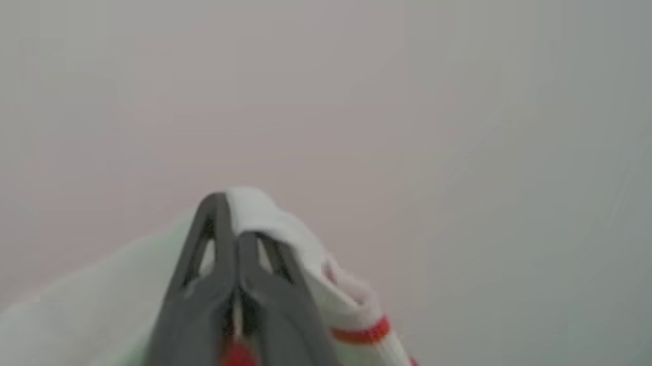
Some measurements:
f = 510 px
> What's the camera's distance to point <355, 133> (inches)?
13.8
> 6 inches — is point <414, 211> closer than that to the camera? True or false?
False.
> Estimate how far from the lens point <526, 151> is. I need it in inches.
15.3
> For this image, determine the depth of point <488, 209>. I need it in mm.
385
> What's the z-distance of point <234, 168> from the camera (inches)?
13.1
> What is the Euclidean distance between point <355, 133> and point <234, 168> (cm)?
8.4
